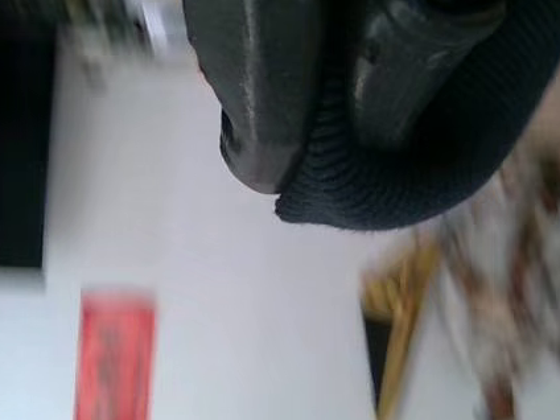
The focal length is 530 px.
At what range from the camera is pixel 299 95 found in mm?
66

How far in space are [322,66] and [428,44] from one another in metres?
0.013

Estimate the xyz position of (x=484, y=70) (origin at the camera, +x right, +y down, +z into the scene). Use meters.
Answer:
(0.031, -0.021, 0.077)

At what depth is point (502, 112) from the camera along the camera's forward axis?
8.1cm

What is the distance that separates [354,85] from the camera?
2.58 inches

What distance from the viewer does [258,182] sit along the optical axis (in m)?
0.089

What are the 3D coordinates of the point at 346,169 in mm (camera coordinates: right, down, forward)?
(9, -6, 74)

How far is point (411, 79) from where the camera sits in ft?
0.212

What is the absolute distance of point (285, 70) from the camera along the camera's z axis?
6.4 cm

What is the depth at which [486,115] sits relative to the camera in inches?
3.14

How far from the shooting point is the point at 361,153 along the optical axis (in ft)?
0.241

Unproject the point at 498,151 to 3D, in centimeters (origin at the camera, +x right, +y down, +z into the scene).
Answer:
(3.8, -1.0, 9.0)

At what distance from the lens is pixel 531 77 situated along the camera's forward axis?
3.16 inches

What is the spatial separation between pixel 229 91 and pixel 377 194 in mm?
27
